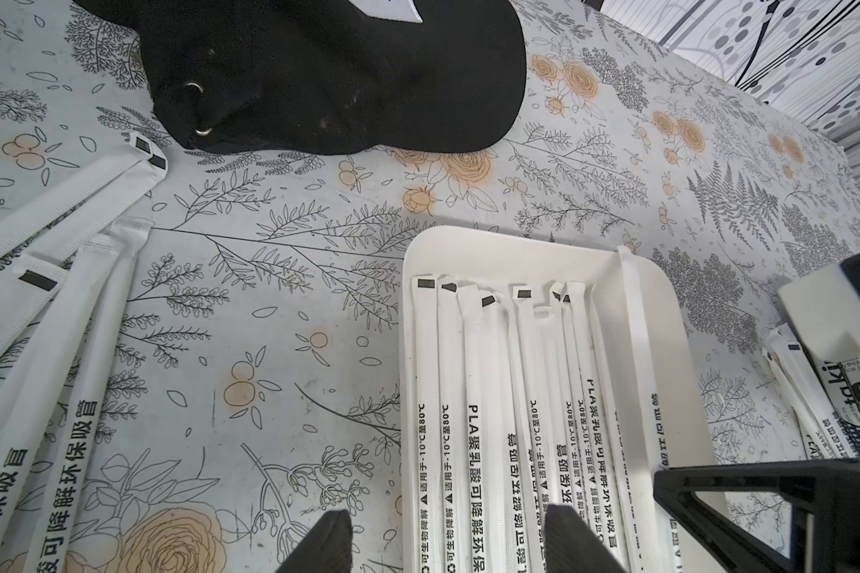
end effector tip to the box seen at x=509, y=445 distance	10.8 cm
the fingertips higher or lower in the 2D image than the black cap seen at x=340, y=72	Lower
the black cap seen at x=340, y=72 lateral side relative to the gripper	Left
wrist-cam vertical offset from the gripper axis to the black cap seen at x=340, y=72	Up 11.1 cm
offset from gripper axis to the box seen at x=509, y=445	Right 3.7 cm; down 5.8 cm
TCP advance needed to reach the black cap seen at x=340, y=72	15.5 cm
